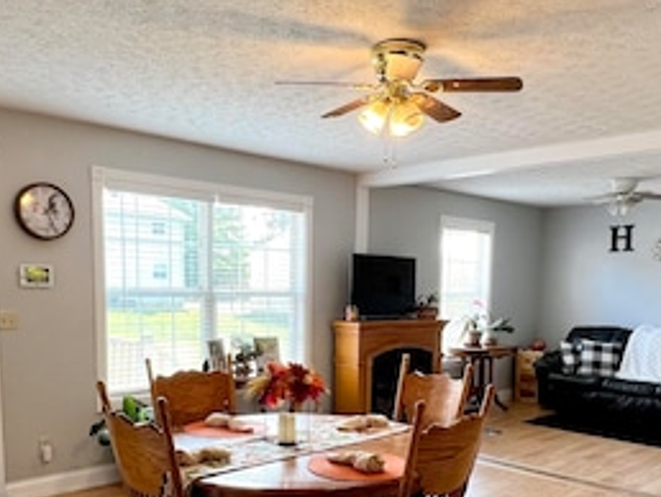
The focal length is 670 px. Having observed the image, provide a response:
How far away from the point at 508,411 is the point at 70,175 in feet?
16.8

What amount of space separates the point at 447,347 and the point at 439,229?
1.26 metres

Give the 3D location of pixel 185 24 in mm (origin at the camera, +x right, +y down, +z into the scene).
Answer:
(-553, -818, 2737)

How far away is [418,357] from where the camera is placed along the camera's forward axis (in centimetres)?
611

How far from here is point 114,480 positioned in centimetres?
426

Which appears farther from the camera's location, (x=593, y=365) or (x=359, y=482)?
(x=593, y=365)

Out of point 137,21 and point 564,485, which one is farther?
point 564,485

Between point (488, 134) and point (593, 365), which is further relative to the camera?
point (593, 365)

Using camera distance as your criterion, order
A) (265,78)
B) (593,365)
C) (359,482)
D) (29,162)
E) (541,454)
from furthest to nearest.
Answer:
1. (593,365)
2. (541,454)
3. (29,162)
4. (265,78)
5. (359,482)

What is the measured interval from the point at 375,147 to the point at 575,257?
4.24 meters

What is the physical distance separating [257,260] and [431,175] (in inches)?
62.7

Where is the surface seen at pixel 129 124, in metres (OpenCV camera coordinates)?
(-1.25, -0.72, 4.33)

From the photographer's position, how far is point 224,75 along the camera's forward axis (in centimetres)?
334

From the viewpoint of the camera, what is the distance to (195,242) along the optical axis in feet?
15.9

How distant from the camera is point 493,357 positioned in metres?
7.14

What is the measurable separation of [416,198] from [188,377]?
389 cm

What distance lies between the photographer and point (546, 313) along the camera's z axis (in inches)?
330

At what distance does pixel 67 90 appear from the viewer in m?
3.64

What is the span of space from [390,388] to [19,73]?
12.8 ft

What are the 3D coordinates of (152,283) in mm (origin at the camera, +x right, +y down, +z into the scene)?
(-1224, 281, 4607)

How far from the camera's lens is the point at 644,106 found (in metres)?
3.78

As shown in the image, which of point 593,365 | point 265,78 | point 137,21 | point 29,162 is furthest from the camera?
point 593,365

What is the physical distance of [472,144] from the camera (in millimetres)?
4859
